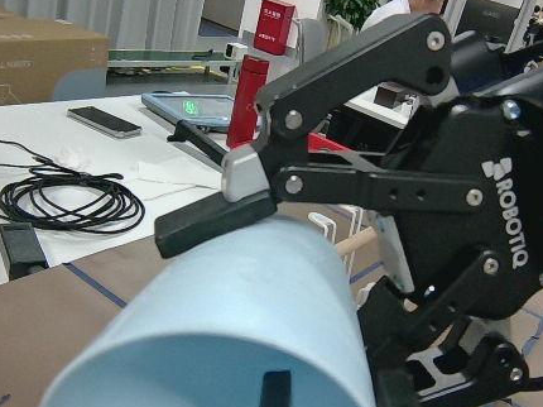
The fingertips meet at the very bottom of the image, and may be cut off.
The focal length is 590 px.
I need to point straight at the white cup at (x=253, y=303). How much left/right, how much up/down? left 2.4 cm; up 3.2 cm
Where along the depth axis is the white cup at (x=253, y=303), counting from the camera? 14.5 cm
